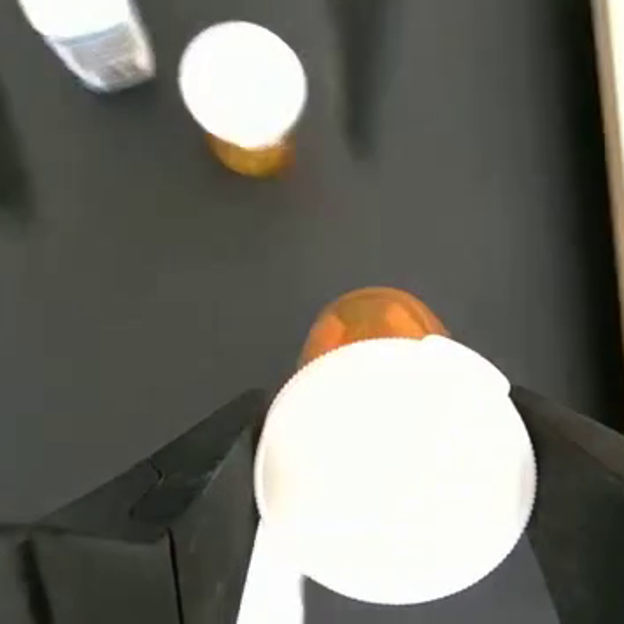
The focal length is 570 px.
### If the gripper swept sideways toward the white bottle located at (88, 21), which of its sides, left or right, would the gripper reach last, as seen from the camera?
left

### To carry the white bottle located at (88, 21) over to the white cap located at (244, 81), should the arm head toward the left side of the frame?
no

